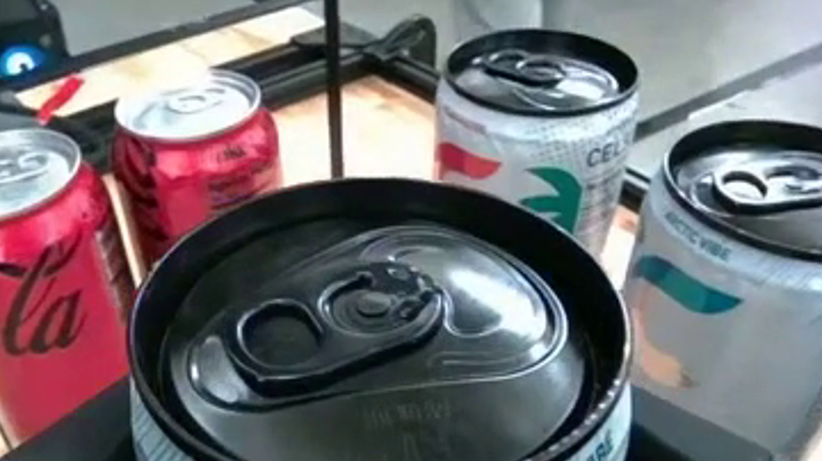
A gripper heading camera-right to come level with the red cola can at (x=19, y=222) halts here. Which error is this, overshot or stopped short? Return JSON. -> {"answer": "overshot"}
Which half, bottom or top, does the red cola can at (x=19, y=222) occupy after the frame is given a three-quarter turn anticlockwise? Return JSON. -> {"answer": "top"}
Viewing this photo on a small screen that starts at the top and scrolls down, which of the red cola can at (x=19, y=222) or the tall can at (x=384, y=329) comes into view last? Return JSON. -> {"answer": "the tall can"}
